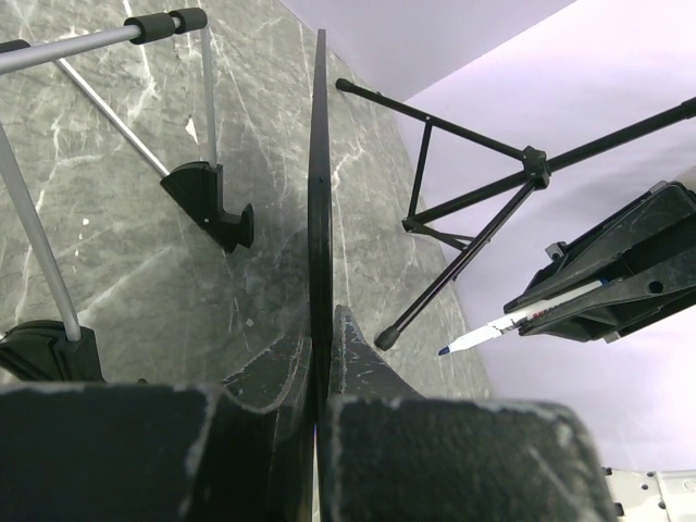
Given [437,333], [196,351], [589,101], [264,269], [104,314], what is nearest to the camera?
[104,314]

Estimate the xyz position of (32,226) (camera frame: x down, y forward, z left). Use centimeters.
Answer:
(-1.2, 13.8, 10.3)

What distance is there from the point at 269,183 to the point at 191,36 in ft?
0.49

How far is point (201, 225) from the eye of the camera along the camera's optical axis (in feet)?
1.00

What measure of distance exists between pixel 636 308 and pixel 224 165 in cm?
32.2

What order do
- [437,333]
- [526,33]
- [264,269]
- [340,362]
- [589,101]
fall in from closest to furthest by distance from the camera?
[340,362], [264,269], [437,333], [589,101], [526,33]

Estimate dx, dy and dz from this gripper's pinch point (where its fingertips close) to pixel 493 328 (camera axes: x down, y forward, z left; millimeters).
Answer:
(21, 101, -92)

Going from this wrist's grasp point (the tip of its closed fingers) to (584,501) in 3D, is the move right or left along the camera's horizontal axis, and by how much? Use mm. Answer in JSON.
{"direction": "right", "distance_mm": 23}

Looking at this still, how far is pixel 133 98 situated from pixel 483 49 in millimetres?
768

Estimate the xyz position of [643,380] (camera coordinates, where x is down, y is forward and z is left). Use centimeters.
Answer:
(19.8, 71.7, -50.5)

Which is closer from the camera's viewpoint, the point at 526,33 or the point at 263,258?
the point at 263,258

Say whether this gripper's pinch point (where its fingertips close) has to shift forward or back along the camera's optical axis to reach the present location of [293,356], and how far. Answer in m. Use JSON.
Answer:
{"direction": "back", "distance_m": 0.054}

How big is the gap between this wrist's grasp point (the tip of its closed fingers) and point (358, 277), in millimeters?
344

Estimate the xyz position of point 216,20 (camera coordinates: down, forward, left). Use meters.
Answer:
(-0.252, 0.437, 0.134)

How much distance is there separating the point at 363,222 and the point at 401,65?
457mm

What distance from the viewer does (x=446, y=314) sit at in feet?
2.38

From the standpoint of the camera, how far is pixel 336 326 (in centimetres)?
11.8

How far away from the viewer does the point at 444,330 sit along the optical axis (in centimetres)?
68.4

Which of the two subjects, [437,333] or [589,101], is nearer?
[437,333]

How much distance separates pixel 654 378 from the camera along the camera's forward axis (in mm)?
710

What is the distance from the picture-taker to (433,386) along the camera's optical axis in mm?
563

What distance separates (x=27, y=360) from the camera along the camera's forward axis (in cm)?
17.2

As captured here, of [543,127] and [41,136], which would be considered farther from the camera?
[543,127]

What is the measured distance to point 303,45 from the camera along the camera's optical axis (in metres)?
0.62

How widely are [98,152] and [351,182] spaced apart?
0.36m

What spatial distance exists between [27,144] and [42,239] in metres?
0.12

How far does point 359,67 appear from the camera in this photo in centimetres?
83.6
